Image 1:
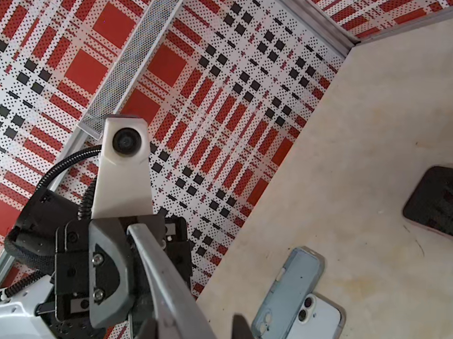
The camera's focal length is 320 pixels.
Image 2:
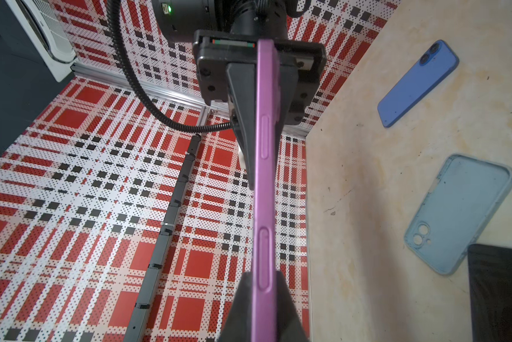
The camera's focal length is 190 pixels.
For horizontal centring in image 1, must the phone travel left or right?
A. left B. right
A.
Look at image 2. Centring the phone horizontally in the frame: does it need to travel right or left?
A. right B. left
B.
